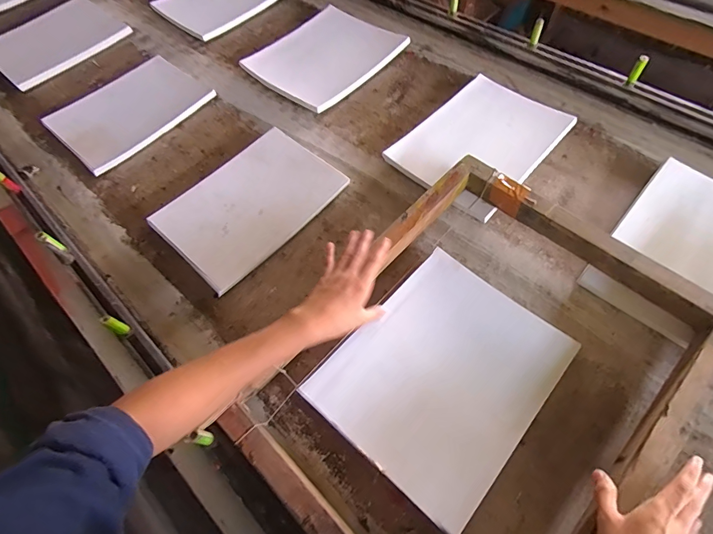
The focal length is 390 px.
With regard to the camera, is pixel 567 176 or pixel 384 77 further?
pixel 384 77

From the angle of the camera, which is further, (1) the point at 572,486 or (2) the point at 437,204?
(2) the point at 437,204

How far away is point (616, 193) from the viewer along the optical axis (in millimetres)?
613

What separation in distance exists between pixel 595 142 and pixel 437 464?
58.3cm

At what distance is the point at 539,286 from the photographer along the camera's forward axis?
21.39 inches

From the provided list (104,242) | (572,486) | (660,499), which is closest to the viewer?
(660,499)

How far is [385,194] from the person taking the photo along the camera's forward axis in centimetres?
64.4

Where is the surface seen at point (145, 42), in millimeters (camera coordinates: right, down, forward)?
(-497, -530, 922)

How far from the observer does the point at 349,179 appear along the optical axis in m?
0.646

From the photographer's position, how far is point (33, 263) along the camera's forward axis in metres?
0.616

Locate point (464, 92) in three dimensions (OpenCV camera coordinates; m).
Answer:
(0.194, -0.313, 0.702)

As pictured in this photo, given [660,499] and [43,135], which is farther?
[43,135]

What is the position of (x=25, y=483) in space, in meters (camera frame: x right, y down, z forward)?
(-0.211, 0.138, 0.249)

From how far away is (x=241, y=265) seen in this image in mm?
579

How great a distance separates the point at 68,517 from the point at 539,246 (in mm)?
587

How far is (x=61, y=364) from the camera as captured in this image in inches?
43.45

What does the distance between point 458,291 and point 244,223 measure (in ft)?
1.123

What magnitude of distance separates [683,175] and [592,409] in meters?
0.391

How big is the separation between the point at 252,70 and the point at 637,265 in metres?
0.767

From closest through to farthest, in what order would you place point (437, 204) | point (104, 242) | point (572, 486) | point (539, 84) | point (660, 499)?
point (660, 499) → point (572, 486) → point (437, 204) → point (104, 242) → point (539, 84)

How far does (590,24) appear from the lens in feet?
4.606

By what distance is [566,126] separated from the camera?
659 mm

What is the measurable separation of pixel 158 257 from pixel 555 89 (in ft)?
2.524
